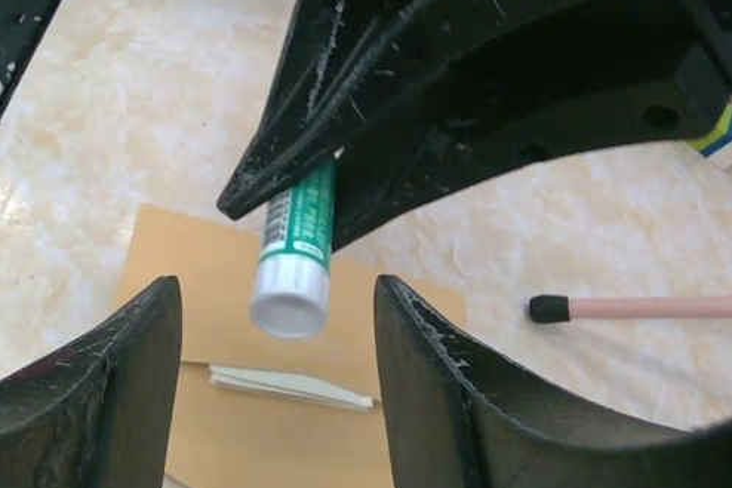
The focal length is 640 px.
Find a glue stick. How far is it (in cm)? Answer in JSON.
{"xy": [292, 275], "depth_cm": 15.5}
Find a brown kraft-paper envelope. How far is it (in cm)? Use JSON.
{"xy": [279, 457], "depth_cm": 33.7}
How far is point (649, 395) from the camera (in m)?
0.448
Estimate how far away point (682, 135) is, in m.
0.143
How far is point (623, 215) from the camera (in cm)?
53.1
